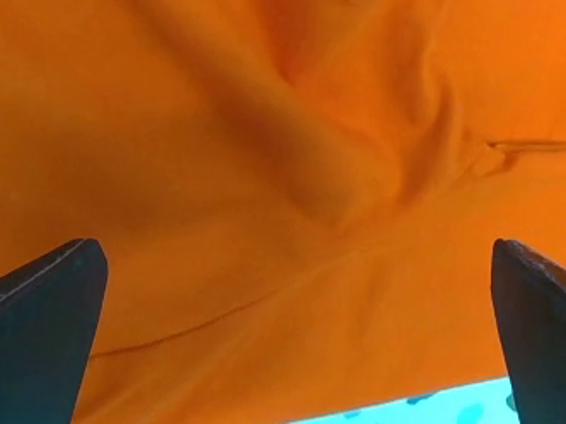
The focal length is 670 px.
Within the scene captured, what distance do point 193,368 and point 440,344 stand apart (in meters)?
0.093

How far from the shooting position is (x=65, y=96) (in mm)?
176

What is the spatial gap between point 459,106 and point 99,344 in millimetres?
134

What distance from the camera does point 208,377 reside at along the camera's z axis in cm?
21.6

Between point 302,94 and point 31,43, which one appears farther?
point 302,94

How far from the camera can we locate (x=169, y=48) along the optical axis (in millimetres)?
181

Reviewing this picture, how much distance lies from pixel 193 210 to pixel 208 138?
0.071 feet

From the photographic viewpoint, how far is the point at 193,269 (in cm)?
20.2

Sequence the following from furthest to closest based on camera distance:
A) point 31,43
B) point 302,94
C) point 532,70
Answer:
point 532,70 → point 302,94 → point 31,43

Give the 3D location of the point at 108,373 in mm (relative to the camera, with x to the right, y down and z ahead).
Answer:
(-50, 46, 200)

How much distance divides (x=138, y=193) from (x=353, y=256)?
0.073 metres

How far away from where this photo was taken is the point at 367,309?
22.9 cm

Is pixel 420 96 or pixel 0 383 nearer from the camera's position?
pixel 0 383

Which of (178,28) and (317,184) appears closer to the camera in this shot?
(178,28)

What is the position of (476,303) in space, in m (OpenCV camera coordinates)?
(0.072, 0.034, 0.247)

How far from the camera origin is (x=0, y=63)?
167 mm

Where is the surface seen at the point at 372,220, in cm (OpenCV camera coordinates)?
(3.0, 0.3, 21.8)

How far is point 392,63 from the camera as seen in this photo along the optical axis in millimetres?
204

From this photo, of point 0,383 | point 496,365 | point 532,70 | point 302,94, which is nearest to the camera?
point 0,383

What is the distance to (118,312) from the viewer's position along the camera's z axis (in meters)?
0.198

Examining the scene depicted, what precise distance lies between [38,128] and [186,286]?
0.062 meters

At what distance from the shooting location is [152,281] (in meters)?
0.199

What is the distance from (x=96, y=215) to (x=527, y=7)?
0.511 ft
